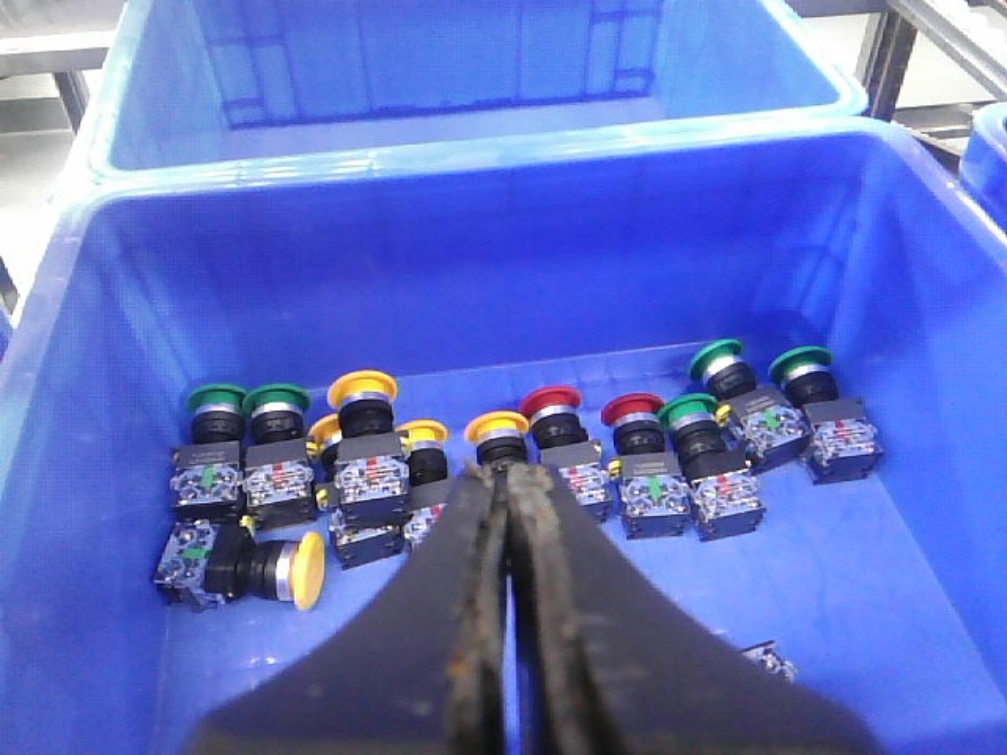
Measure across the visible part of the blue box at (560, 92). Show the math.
True span ≈ 42.7 cm
Edge pixels: (101, 92), (863, 92)
Span in the image = 863 - 101 = 762 px
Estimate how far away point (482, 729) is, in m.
0.06
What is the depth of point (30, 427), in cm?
28.5
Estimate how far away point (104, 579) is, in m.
0.33
